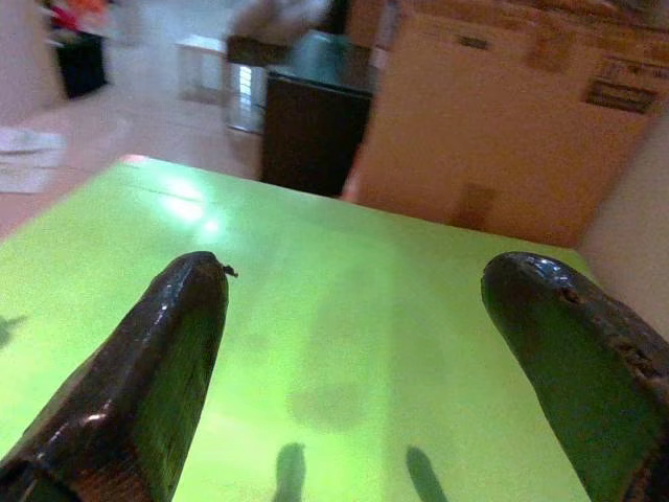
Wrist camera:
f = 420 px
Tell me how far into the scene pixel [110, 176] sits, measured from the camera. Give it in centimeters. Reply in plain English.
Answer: The distance between the camera and pixel [110, 176] comes out to 49.8 centimetres.
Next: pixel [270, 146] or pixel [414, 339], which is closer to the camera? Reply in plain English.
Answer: Between pixel [414, 339] and pixel [270, 146], the nearer to the camera turns out to be pixel [414, 339].
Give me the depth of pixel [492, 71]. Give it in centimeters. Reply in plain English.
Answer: Pixel [492, 71] is at a depth of 45.9 centimetres.
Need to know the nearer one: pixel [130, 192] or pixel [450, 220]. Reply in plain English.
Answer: Of pixel [130, 192] and pixel [450, 220], the one in front from the camera's view is pixel [130, 192].
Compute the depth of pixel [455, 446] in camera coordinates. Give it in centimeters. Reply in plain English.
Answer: Along the camera's viewing axis, pixel [455, 446] is 29.9 centimetres out.
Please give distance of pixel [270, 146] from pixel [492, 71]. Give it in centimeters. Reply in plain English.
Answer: Measured point to point, pixel [270, 146] and pixel [492, 71] are 60.0 centimetres apart.
